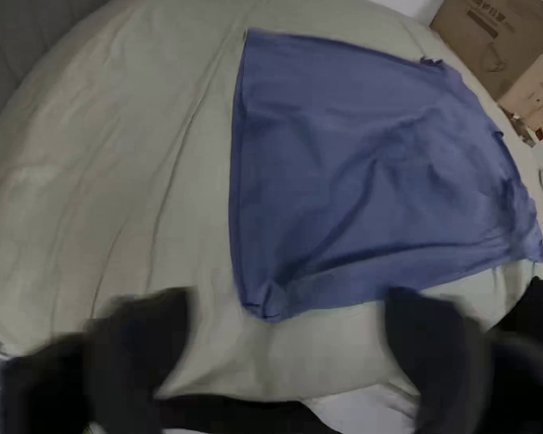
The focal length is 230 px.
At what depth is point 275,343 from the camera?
185 mm

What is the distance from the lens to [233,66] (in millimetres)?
292

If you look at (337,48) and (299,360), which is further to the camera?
(337,48)

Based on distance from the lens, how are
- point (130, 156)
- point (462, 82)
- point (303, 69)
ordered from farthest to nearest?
point (462, 82) → point (303, 69) → point (130, 156)

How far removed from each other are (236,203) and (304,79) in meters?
0.23

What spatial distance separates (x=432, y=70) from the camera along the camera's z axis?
377 millimetres

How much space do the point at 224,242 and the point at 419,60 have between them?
0.65 meters

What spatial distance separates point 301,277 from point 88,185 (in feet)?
0.82

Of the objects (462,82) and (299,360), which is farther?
(462,82)

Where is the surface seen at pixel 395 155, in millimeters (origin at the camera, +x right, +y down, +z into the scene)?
(169, -81, 270)

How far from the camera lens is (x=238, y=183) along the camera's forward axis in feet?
0.74

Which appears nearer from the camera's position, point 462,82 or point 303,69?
point 303,69

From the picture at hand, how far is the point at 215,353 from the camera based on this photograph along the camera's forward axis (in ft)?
0.57

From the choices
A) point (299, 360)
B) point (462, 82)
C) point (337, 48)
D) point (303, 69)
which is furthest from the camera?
point (462, 82)

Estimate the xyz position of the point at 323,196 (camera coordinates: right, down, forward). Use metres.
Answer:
(0.055, -0.022, 0.234)

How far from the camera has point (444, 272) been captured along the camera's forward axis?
225 millimetres

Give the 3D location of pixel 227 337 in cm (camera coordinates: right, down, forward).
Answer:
(-3.9, 10.5, 18.0)

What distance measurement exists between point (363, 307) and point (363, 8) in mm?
928

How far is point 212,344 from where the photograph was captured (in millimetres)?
176

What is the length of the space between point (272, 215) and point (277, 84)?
0.20 meters

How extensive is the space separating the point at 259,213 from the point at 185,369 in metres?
0.16

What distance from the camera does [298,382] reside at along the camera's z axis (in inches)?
6.86

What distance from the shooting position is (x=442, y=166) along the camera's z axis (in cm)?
27.9
